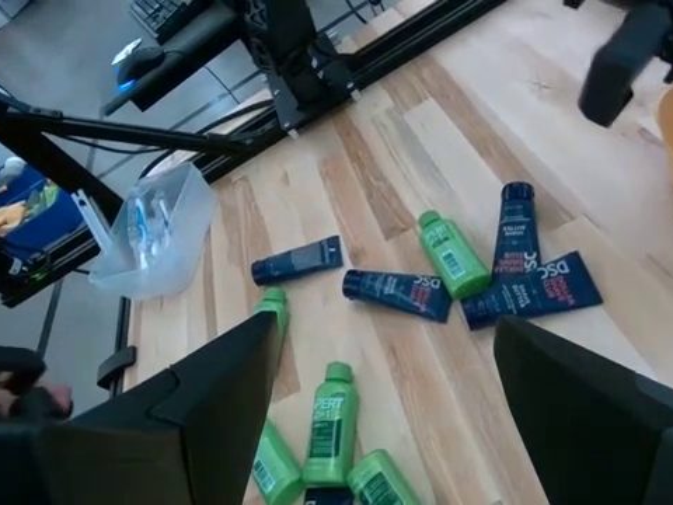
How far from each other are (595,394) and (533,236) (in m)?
0.350

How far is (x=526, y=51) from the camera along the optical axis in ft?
1.823

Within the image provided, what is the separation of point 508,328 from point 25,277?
897mm

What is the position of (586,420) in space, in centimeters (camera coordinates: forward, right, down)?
(7.1, 4.0, 2.7)

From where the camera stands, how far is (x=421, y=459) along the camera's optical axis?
34.7 cm

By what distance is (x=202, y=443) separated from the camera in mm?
66

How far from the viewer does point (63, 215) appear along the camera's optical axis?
2.854 meters

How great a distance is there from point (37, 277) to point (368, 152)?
617 millimetres

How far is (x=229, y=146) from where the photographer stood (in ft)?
2.274

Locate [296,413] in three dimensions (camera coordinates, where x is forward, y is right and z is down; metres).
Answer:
(0.421, -0.037, 0.148)

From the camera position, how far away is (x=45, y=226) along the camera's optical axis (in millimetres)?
2858

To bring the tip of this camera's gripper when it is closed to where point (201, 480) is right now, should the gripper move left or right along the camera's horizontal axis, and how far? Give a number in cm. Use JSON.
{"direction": "left", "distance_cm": 3.2}

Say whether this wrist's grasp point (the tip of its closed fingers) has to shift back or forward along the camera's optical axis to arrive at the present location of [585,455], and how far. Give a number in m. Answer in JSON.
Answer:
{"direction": "back", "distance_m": 0.037}

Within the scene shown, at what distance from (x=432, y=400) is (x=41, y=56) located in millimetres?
5167

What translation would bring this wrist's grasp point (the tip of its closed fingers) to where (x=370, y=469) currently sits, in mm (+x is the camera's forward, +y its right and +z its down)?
(226, 13, 141)

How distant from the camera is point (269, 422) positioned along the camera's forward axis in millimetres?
416

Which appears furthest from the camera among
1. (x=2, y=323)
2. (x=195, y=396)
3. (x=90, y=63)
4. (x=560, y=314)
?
(x=90, y=63)

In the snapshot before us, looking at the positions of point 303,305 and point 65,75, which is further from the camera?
point 65,75

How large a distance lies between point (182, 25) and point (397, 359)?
961 mm

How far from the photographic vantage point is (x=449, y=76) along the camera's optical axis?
600 mm

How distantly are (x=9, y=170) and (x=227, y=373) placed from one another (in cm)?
425.9

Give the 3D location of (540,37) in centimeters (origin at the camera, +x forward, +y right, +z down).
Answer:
(55.8, 25.3, -26.6)

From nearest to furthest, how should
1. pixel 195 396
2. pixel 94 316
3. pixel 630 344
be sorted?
pixel 195 396, pixel 630 344, pixel 94 316

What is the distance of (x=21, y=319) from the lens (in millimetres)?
2552

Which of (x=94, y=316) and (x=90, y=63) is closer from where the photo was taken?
(x=94, y=316)

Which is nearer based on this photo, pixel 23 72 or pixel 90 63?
pixel 90 63

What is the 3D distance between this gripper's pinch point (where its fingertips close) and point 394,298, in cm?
31.5
